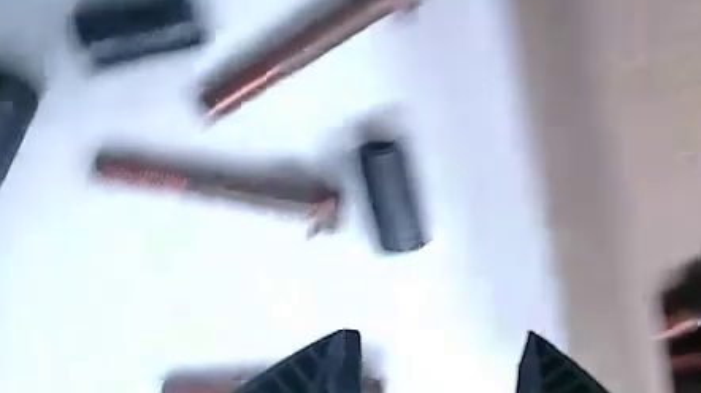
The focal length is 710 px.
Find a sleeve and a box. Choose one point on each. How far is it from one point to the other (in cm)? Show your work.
Sleeve: pixel (390, 195), depth ≈ 21.5 cm
Box: pixel (679, 65), depth ≈ 23.2 cm
Offset across the image ≈ 10.3 cm
Depth offset = 23.2 − 21.5 = 1.7 cm
Straight-line distance = √(offset across the image² + depth offset²) = √(10.3² + 1.7²) = 10.4 cm
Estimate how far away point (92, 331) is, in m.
0.227
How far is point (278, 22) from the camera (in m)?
0.210
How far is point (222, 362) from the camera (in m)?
0.237
